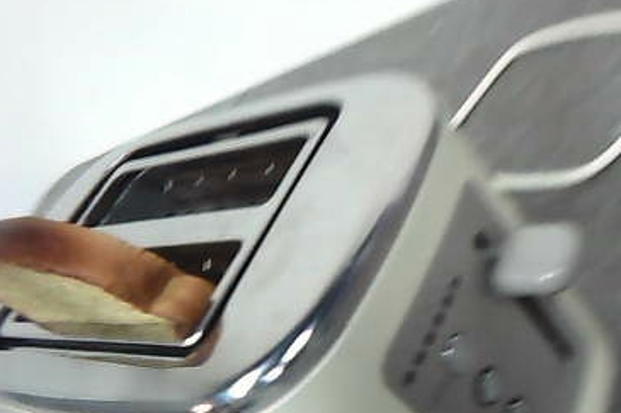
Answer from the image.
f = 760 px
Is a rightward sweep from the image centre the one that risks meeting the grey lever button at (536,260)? yes
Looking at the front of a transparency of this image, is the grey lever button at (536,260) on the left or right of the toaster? right
